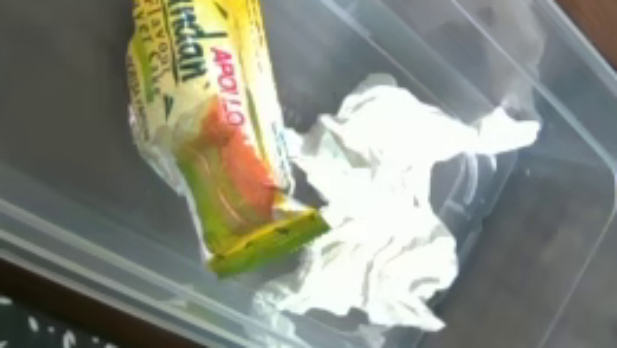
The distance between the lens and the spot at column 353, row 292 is 33 centimeters.
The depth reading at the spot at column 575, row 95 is 29 centimeters.
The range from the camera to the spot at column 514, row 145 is 33 centimeters.
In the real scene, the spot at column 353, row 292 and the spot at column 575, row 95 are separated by 12 centimeters, point to point.
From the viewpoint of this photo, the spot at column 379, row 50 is 33 centimeters away.
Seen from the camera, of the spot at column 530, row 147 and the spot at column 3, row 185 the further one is the spot at column 530, row 147.
